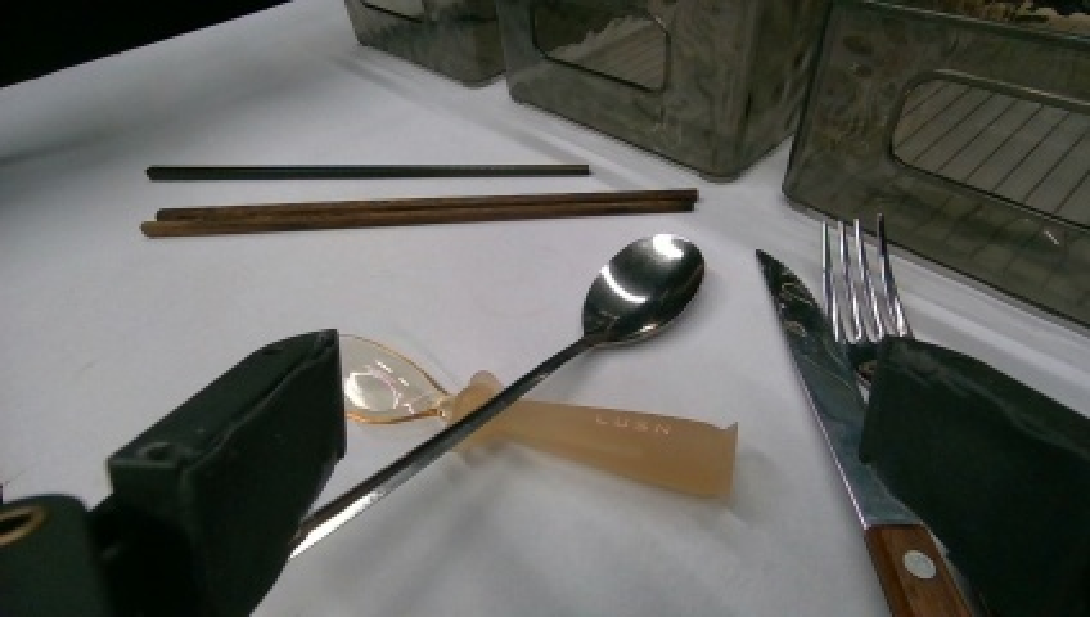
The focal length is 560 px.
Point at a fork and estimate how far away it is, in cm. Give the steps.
Location: (872, 320)
Edges: (825, 308), (895, 290)
Apparent span = √((895 − 825)² + (308 − 290)²) = 72 px
Actual span ≈ 2.4 cm
Depth = focal length × actual span / apparent span = 560 × 2.4 / 72 = 18.7 cm
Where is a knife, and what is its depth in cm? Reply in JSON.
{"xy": [921, 590], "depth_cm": 11.6}
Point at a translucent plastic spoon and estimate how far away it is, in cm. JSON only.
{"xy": [672, 453], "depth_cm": 14.1}
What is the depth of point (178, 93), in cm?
38.6
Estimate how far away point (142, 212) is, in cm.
27.8
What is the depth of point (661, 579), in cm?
13.1
